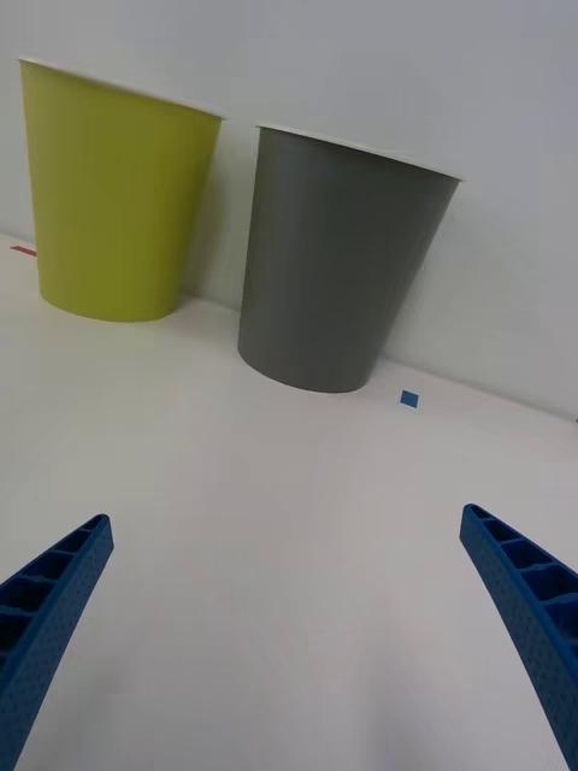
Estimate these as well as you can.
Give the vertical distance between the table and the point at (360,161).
Around 22.0 centimeters

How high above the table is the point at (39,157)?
Around 15.1 centimeters

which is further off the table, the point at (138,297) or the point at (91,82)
The point at (91,82)

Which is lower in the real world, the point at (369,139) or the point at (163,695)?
The point at (163,695)

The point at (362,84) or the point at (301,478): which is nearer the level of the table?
The point at (301,478)

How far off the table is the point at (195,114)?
Around 22.3 centimeters

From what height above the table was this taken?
Around 21.4 centimeters

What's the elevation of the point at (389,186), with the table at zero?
Around 20.8 centimeters

